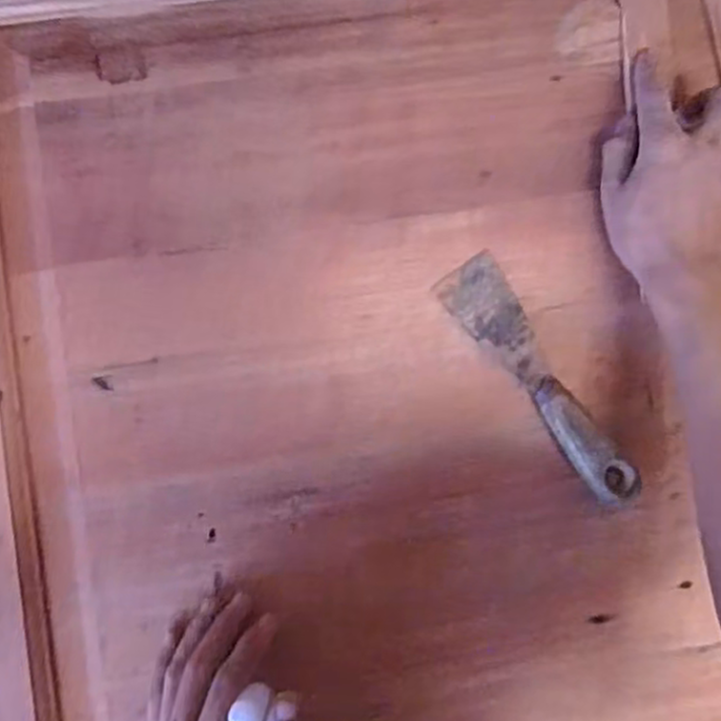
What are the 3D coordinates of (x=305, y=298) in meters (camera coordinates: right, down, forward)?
(-0.036, -0.040, 0.494)

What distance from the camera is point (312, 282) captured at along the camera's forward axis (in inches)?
19.51

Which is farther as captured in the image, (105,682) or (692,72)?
(692,72)

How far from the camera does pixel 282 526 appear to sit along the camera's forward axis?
480 millimetres

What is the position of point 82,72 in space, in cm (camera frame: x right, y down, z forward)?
(-18.6, -19.3, 50.5)

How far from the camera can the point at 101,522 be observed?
47.7 centimetres

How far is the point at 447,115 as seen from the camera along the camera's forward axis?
509mm

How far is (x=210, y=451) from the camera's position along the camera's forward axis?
484 mm

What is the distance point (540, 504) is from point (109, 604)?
0.283m

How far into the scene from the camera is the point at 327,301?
494mm

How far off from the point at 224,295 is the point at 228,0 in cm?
20.5

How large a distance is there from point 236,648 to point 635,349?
318mm

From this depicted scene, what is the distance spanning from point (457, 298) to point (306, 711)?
278 mm

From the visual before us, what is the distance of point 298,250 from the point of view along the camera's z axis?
0.499 metres

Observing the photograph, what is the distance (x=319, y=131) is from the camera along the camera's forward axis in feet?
1.661

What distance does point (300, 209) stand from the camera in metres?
0.503

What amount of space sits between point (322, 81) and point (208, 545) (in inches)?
12.44

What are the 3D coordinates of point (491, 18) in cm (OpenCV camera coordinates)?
(9.0, -23.4, 51.5)

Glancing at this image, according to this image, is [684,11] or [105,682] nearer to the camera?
[105,682]

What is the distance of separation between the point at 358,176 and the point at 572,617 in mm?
323
